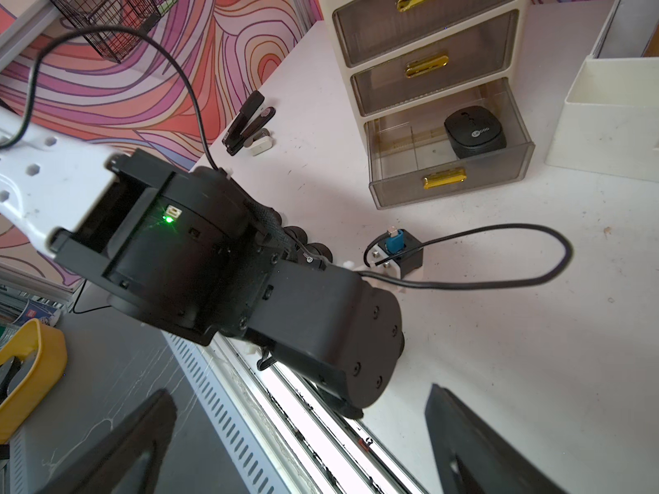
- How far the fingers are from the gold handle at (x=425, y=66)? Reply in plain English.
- Straight-line range from the fingertips to the gold handle at (x=425, y=66): 415 mm.
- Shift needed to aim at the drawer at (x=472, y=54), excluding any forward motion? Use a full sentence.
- In the wrist camera view, aligning the jaws with the drawer at (x=472, y=54) takes a move of 211 mm right and 136 mm up.
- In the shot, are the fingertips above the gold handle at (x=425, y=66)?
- No.
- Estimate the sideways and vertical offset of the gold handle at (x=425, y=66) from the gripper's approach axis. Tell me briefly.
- Move 156 mm right and 124 mm up.
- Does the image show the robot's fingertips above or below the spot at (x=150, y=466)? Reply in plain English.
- The robot's fingertips appear above the spot at (x=150, y=466) in the image.
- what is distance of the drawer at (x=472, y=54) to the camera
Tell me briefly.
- The drawer at (x=472, y=54) sits 355 mm from the camera.
